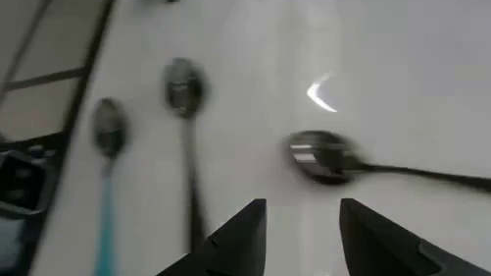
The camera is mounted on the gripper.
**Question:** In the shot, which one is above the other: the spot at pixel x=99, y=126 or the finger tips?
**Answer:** The spot at pixel x=99, y=126.

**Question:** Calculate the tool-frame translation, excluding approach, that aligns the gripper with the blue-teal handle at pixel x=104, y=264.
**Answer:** Left by 14.3 centimetres, down by 9.7 centimetres.

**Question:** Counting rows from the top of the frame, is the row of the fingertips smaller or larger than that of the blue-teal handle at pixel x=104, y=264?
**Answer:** Smaller.

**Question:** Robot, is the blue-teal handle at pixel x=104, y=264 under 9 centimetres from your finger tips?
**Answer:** No

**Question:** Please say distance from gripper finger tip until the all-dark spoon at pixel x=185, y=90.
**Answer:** About 20.4 centimetres.

